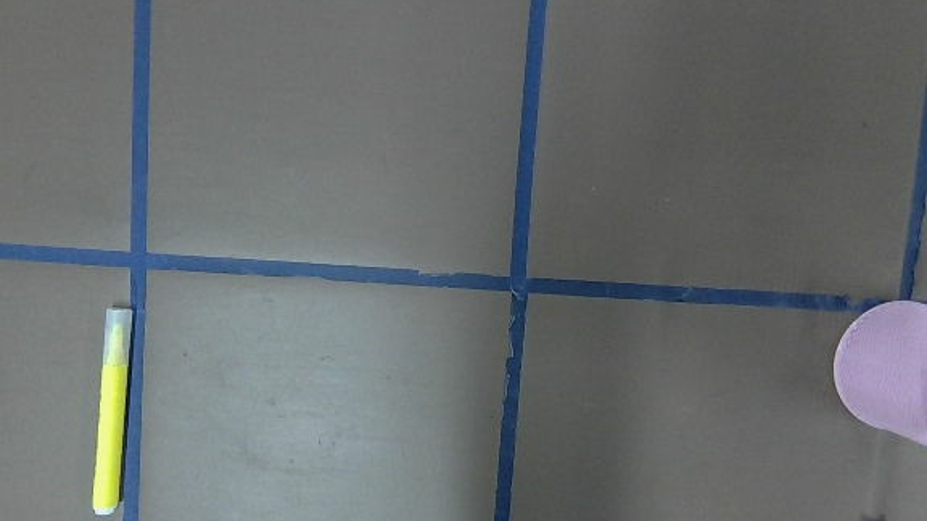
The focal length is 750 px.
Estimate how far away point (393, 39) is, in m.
0.455
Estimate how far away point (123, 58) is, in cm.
45.8
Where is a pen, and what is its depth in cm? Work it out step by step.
Location: (119, 315)
Endpoints: (104, 514), (119, 308)
Span in the image = sqrt((119 - 104)**2 + (514 - 308)**2) = 207 px
True span ~ 13.2 cm
Depth = focal length * true span / span in the image = 750 * 13.2 / 207 = 47.8 cm
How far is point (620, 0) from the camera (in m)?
0.450
